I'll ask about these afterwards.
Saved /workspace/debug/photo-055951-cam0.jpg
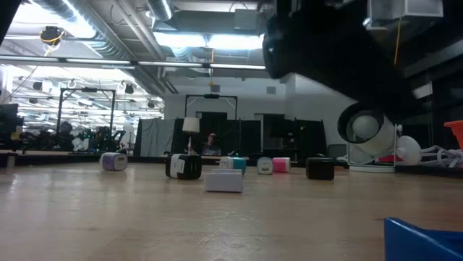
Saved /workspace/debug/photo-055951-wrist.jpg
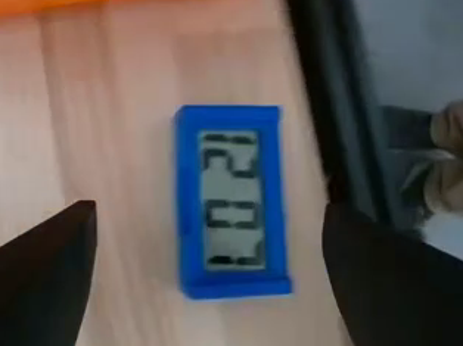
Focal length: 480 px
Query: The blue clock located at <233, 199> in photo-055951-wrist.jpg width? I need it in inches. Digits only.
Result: 1.4
